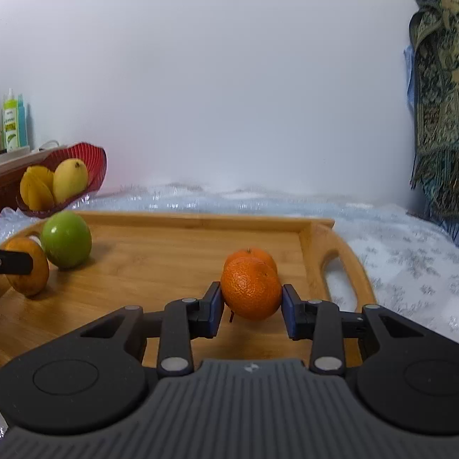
the green apple observed depth = 20 centimeters.
the brownish orange near 250,286_width = 3 centimeters.
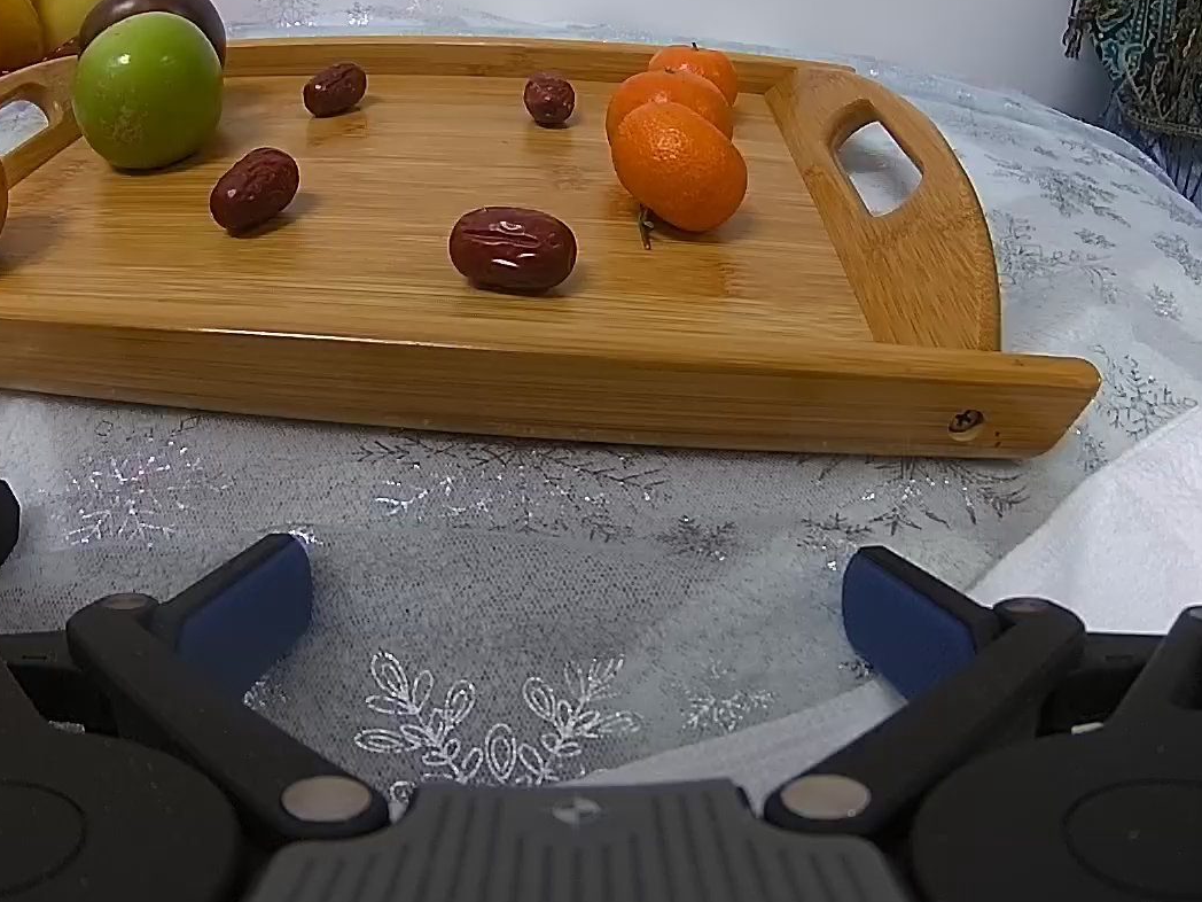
the small orange near 676,162 observed depth = 23 centimeters.
the small orange near 676,162_width = 3 centimeters.
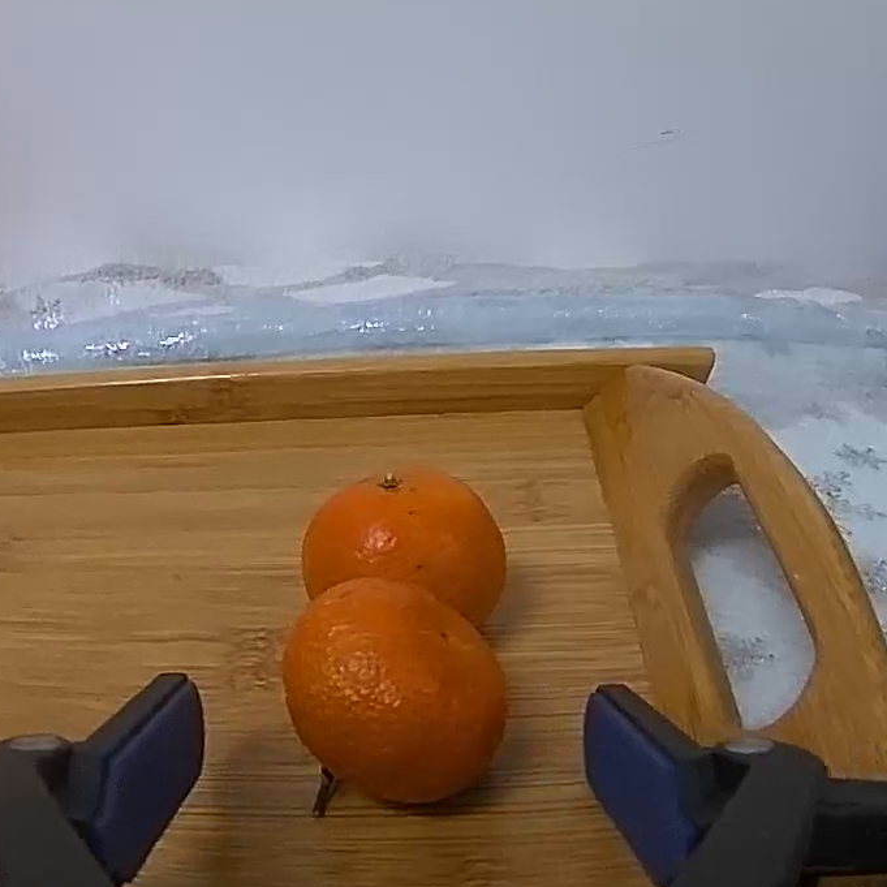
the tangerine near 396,690 observed depth = 15 centimeters.
the tangerine near 396,690_width = 4 centimeters.
